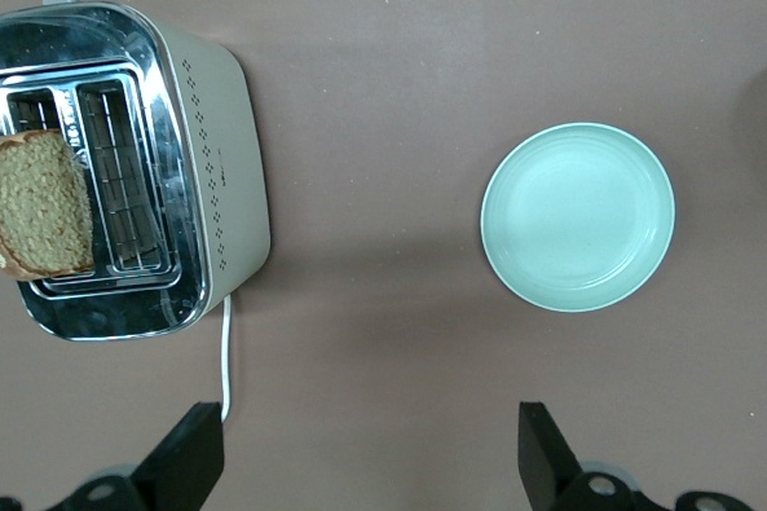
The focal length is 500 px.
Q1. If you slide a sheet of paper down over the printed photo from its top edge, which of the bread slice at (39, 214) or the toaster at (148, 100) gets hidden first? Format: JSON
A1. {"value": "the toaster"}

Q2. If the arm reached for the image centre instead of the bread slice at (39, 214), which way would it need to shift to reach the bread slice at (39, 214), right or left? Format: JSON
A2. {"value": "left"}

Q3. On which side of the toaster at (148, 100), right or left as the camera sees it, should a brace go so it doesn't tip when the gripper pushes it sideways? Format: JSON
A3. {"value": "left"}

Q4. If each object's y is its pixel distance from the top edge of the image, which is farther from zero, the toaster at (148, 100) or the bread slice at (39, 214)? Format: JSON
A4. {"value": "the bread slice"}

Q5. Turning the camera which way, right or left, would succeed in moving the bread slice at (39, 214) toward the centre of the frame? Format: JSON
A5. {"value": "left"}

